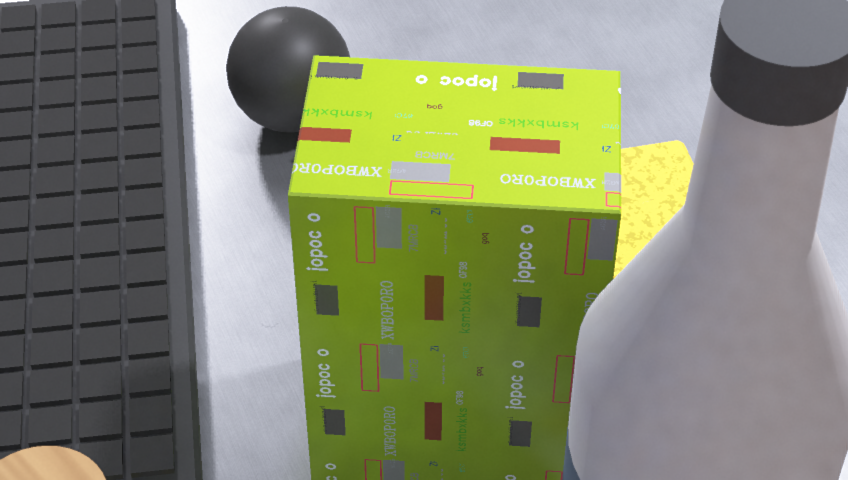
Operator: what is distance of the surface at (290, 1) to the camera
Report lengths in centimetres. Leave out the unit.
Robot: 83.9
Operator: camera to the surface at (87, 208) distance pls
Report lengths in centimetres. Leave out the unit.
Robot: 71.7
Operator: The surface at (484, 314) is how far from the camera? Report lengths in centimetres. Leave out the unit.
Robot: 55.9
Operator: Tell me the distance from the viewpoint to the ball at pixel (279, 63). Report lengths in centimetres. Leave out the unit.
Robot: 73.3
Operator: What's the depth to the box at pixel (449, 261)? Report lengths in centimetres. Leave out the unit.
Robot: 54.1
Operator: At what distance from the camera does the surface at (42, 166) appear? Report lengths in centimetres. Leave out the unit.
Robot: 73.8
